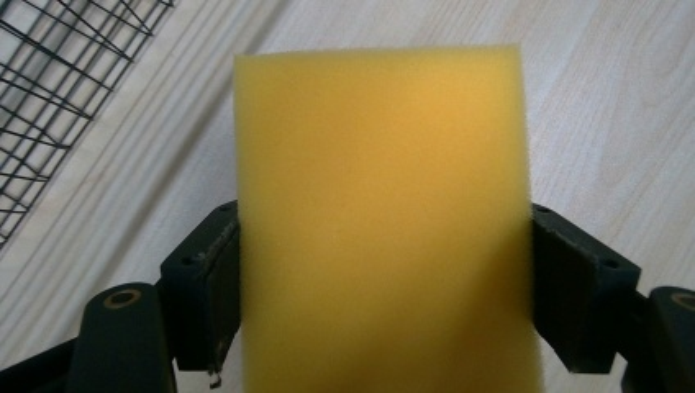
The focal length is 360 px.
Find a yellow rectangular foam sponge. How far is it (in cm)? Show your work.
Location: (384, 216)
Endpoints: (242, 227), (528, 218)
Apparent span = √((528 − 242)² + (227 − 218)²) = 286 px
True span ≈ 6.6 cm
Depth = focal length × true span / apparent span = 360 × 6.6 / 286 = 8.3 cm
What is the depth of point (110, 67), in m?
0.135
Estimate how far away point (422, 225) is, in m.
0.078
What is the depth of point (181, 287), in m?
0.065
